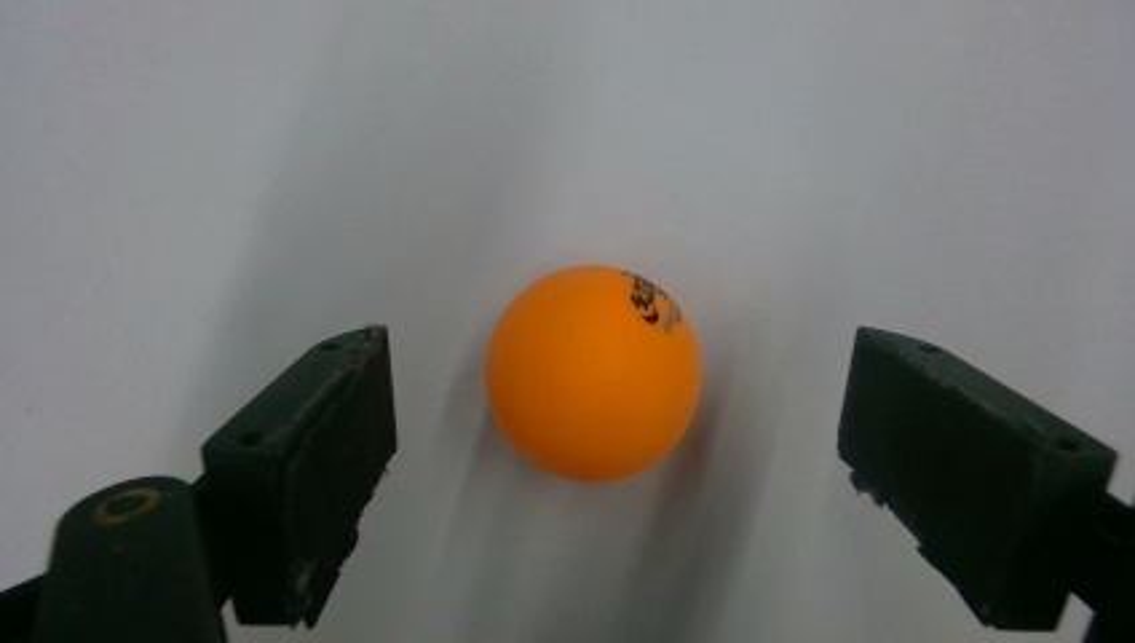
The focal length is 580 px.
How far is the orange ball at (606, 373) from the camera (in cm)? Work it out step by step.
Physical span ≈ 4.0 cm
Opposite edges: (485, 373), (700, 373)
Span in the image = 700 − 485 = 215 px
Depth = focal length × physical span ÷ span in the image = 580 × 4.0 ÷ 215 = 10.8 cm
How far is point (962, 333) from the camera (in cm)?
13.2
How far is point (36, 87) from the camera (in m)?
0.167
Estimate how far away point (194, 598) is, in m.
0.048
